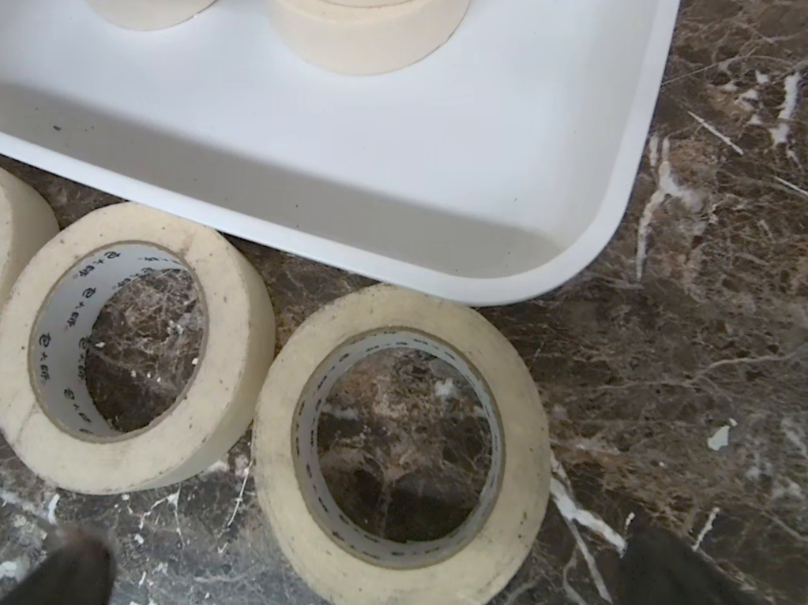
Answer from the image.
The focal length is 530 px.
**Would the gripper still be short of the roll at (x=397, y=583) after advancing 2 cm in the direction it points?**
Yes.

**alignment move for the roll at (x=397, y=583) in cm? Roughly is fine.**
1 cm right / 9 cm down.

